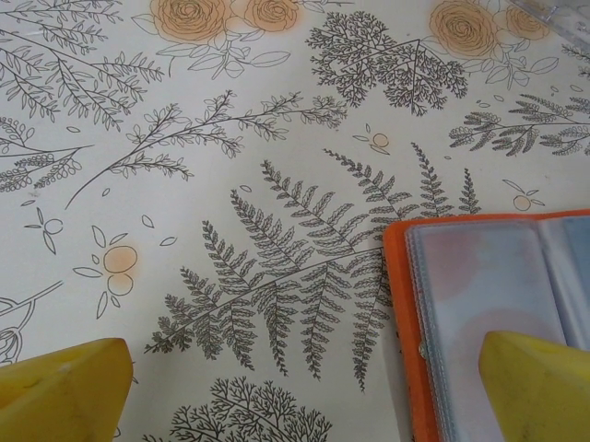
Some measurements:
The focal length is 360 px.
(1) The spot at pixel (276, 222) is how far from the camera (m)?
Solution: 0.15 meters.
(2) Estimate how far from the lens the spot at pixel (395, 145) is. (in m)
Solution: 0.17 meters.
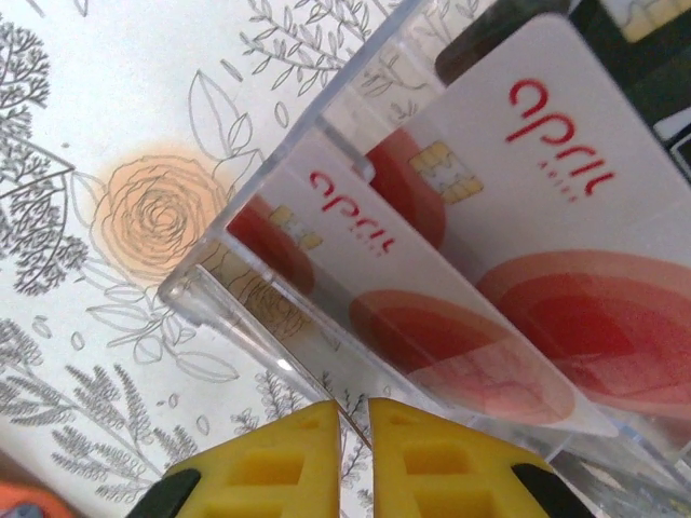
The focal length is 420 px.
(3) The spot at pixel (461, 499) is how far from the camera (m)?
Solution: 0.06 meters.
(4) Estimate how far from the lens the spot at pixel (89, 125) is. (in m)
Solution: 0.12 meters.
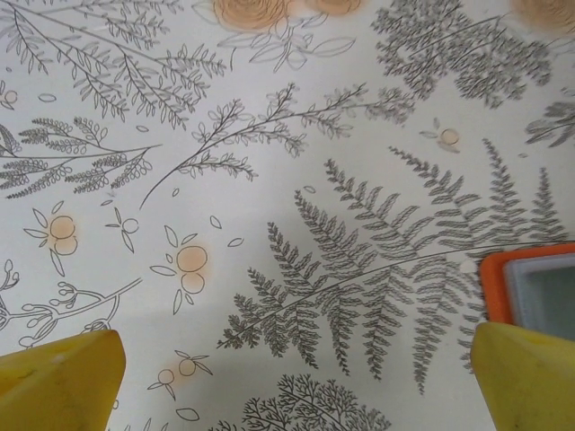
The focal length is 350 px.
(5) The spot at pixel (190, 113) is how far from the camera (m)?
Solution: 0.16 meters.
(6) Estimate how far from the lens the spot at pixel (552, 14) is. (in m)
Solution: 0.17 meters.
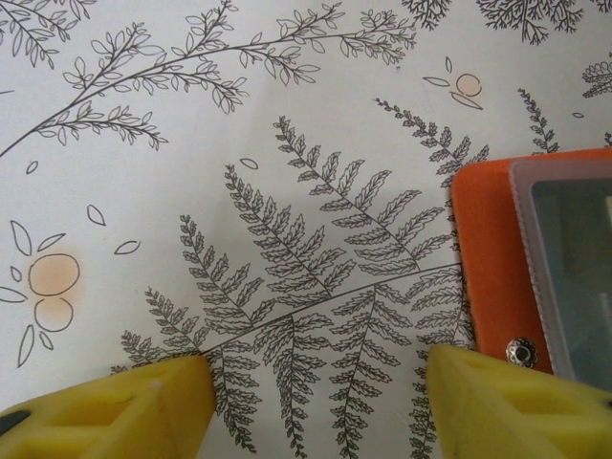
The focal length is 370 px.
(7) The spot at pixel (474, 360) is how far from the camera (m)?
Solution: 0.08 meters.
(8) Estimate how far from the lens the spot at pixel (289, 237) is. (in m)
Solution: 0.10 meters.
